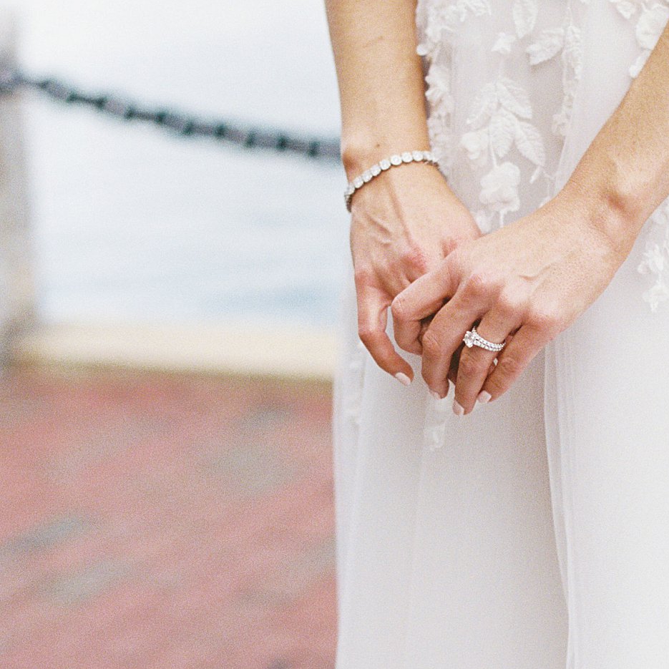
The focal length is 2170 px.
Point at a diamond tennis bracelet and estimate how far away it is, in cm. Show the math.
Pixel: (387, 166)
Edges: (345, 191), (428, 149)
Span in pixels = √((428 - 345)² + (191 - 149)²) = 93 px
Actual span ≈ 5.8 cm
Distance from the camera = focal length × actual span / span in pixels = 2170 × 5.8 / 93 = 135.3 cm
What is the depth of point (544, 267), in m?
1.245
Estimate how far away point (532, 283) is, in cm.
124.1
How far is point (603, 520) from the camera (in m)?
1.323
